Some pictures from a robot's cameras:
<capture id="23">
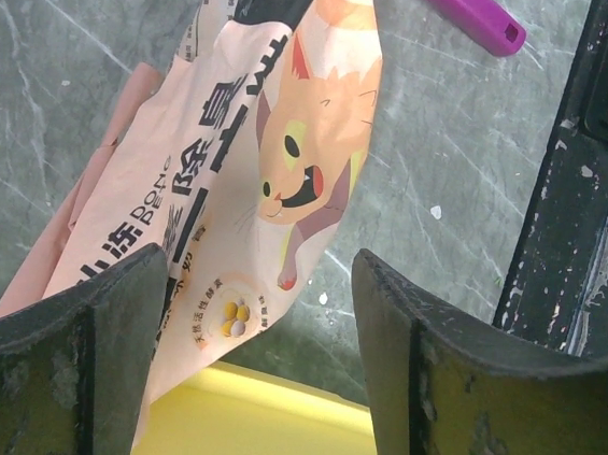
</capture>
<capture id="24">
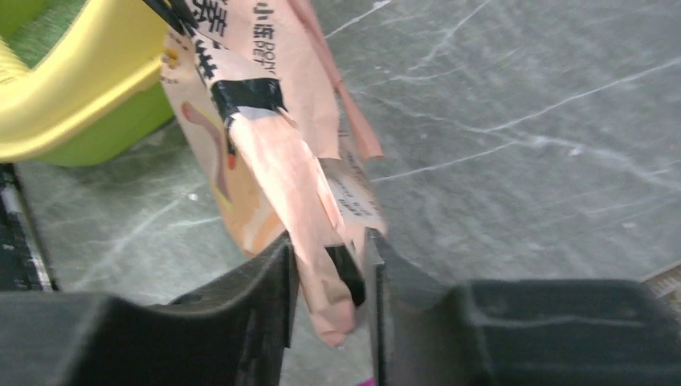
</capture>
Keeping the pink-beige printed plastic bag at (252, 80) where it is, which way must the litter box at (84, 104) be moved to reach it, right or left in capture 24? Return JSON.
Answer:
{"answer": "right"}
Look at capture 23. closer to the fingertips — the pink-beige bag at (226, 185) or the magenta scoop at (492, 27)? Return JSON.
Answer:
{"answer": "pink-beige bag"}
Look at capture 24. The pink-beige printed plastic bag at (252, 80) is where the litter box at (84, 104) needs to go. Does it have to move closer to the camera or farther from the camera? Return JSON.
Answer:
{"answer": "closer"}
